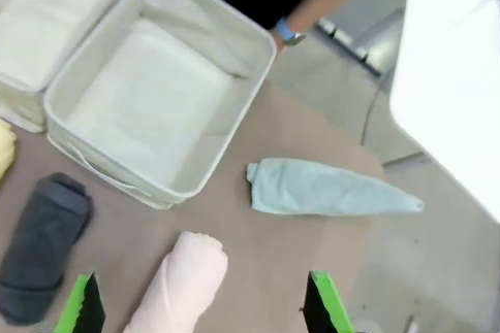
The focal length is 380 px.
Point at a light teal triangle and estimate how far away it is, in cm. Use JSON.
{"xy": [326, 188], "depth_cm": 53.6}
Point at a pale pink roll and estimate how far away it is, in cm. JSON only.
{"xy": [160, 313], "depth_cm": 45.0}
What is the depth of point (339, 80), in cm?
196.4
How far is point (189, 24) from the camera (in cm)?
57.5
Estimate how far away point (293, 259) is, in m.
0.612
